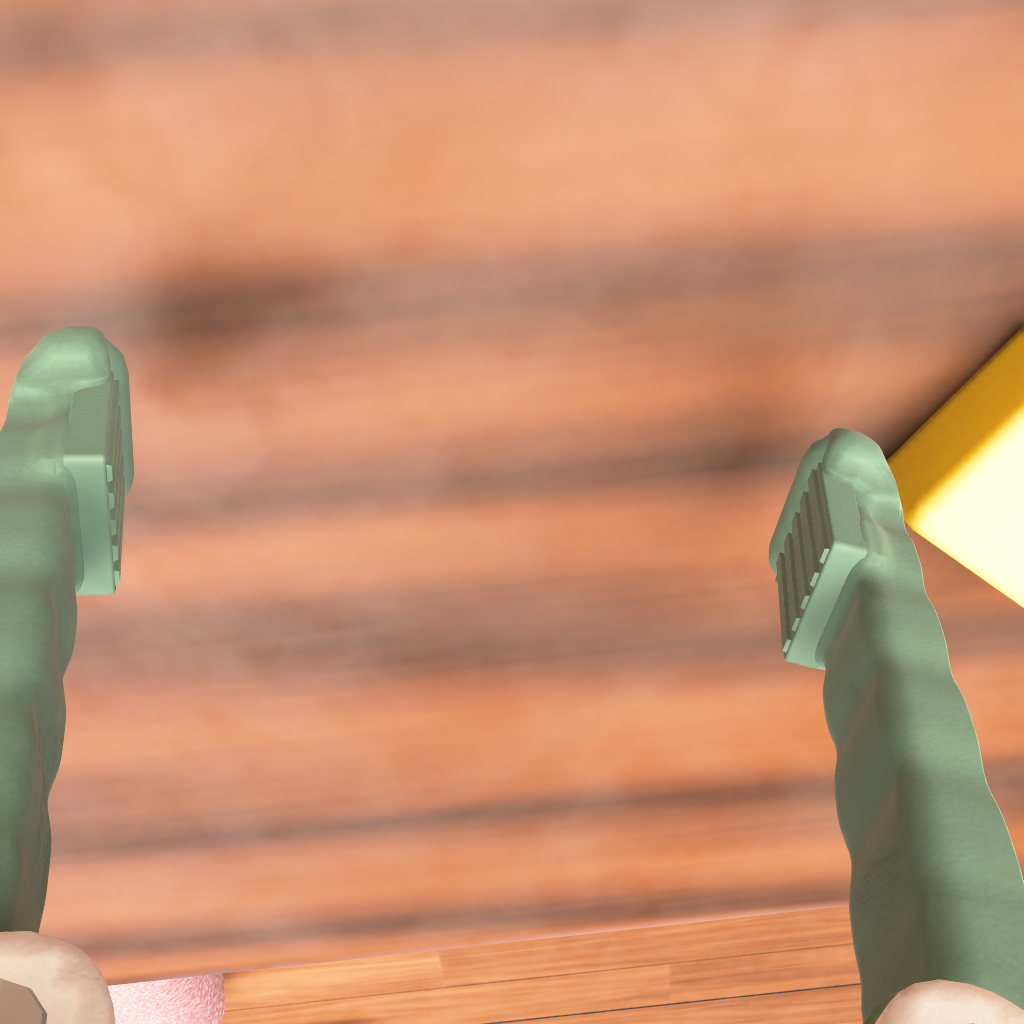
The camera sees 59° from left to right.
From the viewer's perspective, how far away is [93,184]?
0.171m

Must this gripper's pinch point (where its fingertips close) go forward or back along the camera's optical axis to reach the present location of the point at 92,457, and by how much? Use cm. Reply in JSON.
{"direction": "back", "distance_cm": 4.7}

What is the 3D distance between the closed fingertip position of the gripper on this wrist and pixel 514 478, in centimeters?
3.3

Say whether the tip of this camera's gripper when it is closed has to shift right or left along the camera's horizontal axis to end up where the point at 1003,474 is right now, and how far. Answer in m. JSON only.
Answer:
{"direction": "right", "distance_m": 0.107}

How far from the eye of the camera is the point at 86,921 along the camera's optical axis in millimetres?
283

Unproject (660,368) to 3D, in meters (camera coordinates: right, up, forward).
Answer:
(0.032, 0.031, 0.196)

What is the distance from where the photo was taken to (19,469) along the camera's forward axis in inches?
4.99

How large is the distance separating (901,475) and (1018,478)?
2.3 cm

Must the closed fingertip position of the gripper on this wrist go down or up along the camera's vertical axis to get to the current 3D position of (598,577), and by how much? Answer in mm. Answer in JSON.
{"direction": "down", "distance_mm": 27}

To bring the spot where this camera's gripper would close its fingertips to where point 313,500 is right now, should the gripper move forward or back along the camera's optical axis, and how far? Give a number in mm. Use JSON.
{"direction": "forward", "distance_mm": 32}

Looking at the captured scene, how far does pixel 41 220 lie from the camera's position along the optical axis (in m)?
0.174

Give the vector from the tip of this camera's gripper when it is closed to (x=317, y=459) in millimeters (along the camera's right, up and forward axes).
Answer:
(-36, 0, 27)

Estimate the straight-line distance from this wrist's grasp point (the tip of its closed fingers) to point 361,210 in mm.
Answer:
52

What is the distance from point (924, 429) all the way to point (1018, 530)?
29 millimetres

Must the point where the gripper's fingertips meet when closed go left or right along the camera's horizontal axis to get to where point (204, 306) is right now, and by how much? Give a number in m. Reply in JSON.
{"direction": "left", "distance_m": 0.055}

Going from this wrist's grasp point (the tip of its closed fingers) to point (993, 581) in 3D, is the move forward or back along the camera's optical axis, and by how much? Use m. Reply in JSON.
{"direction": "forward", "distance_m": 0.025}

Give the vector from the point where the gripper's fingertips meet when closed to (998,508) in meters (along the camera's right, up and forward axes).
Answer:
(0.109, -0.011, 0.013)

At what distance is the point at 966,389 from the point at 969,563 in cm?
3.8

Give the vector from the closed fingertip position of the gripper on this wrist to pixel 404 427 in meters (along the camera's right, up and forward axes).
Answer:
(-0.016, 0.007, 0.024)

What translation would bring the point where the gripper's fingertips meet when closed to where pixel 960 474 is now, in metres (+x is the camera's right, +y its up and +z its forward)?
(0.100, -0.004, 0.011)
